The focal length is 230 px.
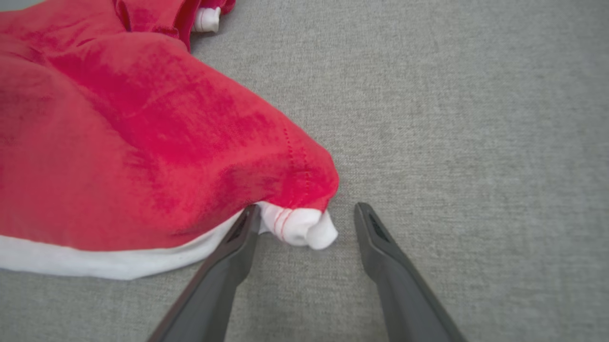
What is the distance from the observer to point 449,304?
0.076m

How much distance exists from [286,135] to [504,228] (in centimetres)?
8.7

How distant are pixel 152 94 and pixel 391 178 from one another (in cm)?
11.7

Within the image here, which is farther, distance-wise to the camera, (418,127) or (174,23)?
(174,23)

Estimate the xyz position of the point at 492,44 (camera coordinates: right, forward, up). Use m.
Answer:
(0.094, 0.114, 0.073)

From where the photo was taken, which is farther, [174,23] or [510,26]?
[174,23]

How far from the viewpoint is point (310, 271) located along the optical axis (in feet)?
0.288

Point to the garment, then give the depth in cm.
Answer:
(119,142), 10.6 cm

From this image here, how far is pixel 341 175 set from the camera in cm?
9.9

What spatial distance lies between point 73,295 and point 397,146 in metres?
0.164

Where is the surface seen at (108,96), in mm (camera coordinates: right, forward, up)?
(-102, 118, 49)

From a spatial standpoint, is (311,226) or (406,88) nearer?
(311,226)

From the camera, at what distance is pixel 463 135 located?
9.7 cm

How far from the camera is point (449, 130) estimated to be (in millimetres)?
98

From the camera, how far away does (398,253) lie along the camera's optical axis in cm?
7.5

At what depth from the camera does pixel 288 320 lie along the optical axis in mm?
84

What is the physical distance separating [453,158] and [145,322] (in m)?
0.143

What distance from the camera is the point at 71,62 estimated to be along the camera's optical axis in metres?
0.124
